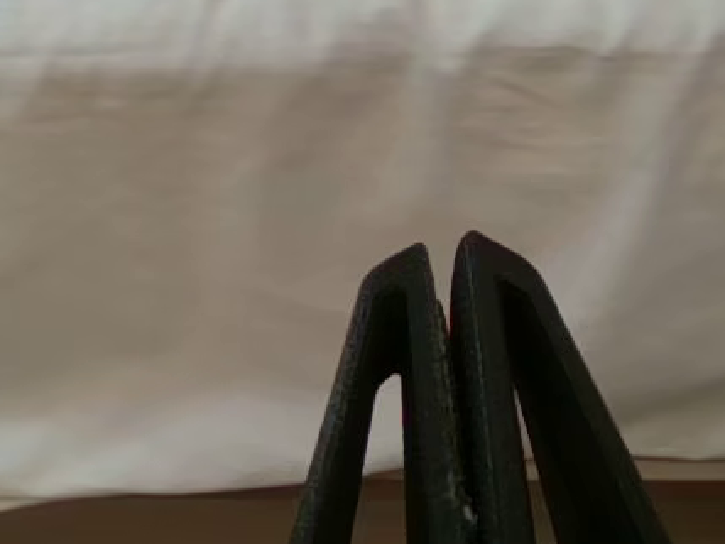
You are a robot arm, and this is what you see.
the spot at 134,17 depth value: 435 mm.
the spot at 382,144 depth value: 448 mm.
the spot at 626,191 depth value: 451 mm.
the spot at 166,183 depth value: 462 mm.
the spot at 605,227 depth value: 458 mm.
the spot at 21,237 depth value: 479 mm.
